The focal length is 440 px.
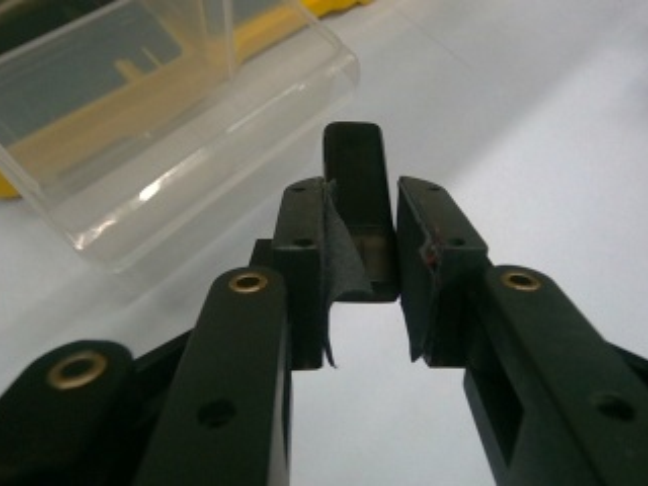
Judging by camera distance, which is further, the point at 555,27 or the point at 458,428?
the point at 555,27

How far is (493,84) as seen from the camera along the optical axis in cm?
30.4

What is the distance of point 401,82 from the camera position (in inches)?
11.56

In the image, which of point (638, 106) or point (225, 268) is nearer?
point (225, 268)

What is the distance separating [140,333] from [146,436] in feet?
0.526

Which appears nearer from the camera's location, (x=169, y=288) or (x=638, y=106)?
(x=169, y=288)

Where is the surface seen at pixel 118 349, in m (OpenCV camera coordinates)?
(-0.030, 0.015, 0.064)

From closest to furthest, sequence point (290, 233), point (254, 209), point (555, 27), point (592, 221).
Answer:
point (290, 233)
point (254, 209)
point (592, 221)
point (555, 27)

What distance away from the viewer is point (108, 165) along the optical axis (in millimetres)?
239

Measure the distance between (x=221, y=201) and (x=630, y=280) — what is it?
0.247m

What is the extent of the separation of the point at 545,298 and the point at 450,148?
22.2 cm

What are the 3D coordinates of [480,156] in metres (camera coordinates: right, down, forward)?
(0.101, -0.055, 0.279)

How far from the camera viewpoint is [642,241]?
0.270 metres

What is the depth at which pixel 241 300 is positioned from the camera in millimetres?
73

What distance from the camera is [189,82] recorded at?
0.233m

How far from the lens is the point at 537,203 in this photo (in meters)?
0.271

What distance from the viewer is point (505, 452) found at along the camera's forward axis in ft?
0.224

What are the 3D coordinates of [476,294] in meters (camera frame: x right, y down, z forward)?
(0.028, 0.010, 0.081)

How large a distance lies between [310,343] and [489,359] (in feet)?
0.112

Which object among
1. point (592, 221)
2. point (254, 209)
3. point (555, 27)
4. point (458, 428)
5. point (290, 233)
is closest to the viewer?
point (290, 233)

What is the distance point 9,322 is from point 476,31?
0.345 m

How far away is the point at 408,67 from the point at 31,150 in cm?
22.8

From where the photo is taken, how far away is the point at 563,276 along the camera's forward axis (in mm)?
254
